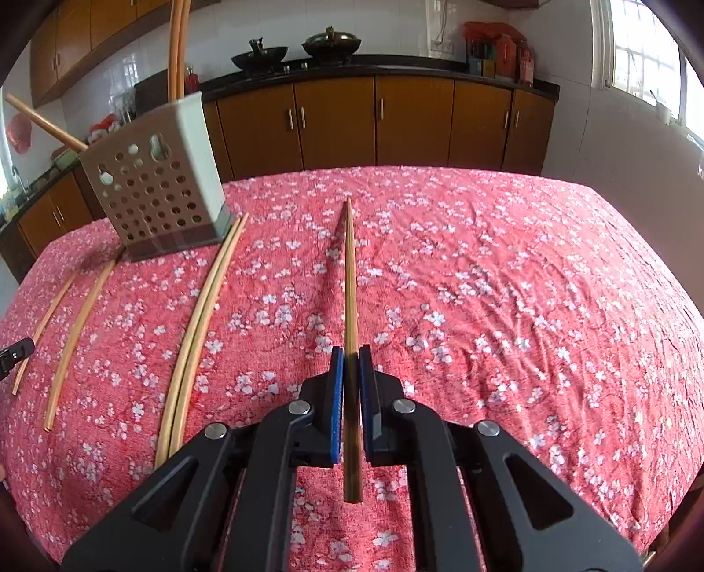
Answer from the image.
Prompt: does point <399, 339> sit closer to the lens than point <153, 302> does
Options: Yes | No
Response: Yes

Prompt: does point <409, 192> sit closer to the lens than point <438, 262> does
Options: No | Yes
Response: No

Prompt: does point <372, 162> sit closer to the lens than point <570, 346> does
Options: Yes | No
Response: No

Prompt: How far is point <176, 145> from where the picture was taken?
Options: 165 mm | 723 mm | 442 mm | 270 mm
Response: 165 mm

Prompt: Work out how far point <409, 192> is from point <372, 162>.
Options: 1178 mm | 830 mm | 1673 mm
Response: 1178 mm

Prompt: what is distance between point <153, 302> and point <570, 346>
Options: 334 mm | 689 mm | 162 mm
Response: 334 mm

